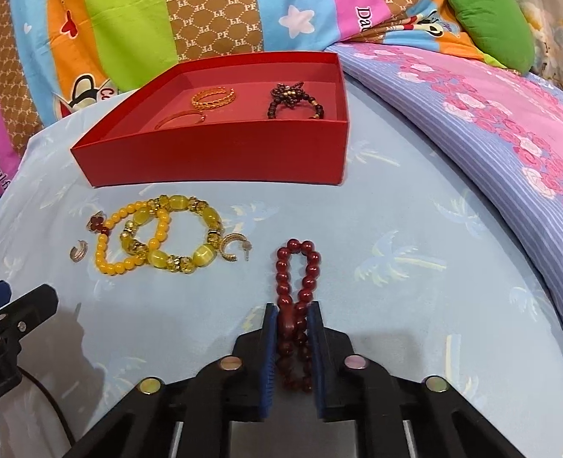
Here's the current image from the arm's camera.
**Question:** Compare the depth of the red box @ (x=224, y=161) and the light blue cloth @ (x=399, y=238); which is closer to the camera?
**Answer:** The light blue cloth

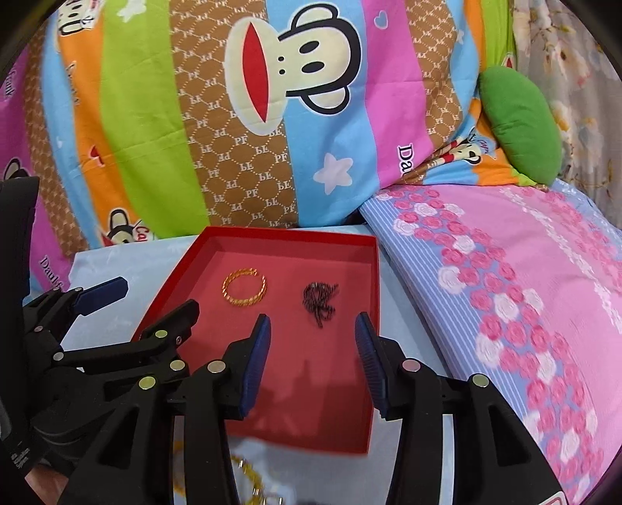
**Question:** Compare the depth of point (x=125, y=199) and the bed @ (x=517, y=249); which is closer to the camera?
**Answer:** The bed @ (x=517, y=249)

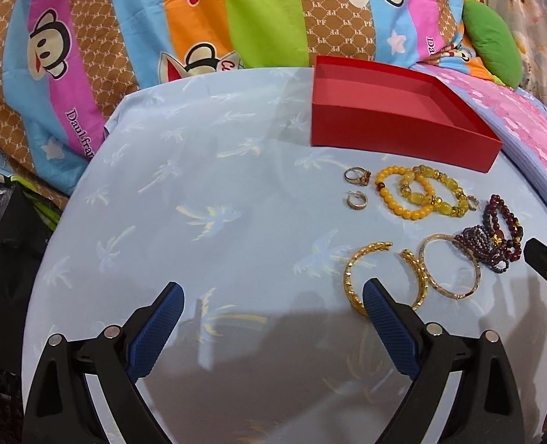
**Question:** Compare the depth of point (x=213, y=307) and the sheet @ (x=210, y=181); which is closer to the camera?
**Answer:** Point (x=213, y=307)

